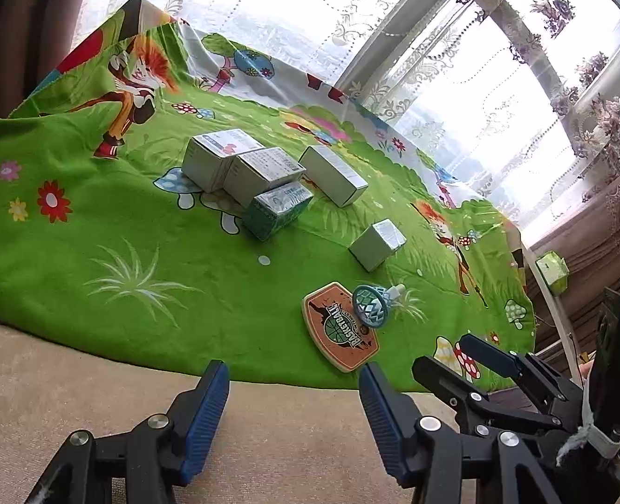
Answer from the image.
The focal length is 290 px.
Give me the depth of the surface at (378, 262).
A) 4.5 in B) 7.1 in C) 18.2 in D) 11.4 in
D
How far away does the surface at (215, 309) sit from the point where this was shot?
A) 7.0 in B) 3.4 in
A
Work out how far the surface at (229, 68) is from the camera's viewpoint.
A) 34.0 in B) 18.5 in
B
